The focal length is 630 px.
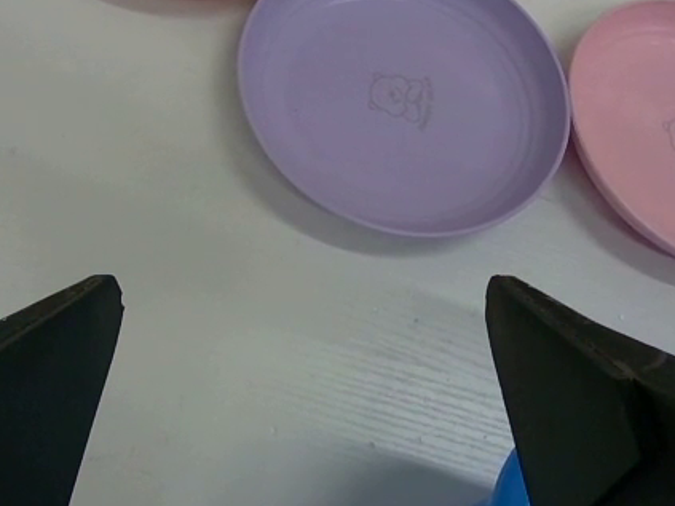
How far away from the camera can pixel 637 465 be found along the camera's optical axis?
0.263ft

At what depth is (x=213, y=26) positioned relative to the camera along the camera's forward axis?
14.85 inches

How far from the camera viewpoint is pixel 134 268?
1.049 ft

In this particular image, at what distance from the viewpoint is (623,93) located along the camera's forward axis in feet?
1.335

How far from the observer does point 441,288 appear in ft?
1.133

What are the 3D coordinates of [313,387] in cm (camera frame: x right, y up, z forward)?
(-1.2, -6.7, 31.5)

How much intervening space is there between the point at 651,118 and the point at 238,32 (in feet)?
0.899

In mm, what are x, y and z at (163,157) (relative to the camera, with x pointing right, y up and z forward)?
(-96, 53, 343)

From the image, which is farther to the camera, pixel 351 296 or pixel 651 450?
pixel 351 296

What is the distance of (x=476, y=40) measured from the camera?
0.397m

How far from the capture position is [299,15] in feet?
1.242

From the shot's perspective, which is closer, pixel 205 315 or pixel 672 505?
pixel 672 505

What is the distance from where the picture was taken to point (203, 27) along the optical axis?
0.375 metres

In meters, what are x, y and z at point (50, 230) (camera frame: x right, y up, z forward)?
(-0.148, 0.012, 0.319)

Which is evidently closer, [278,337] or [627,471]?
[627,471]

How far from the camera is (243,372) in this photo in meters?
0.312

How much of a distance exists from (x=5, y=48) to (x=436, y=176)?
0.848 feet

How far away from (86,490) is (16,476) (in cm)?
20.6

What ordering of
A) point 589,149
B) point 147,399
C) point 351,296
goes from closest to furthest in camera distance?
point 147,399
point 351,296
point 589,149

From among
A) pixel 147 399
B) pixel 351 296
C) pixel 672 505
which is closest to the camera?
pixel 672 505

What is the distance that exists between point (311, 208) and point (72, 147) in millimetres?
134

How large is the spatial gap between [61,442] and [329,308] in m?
0.219

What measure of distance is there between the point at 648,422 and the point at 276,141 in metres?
0.294
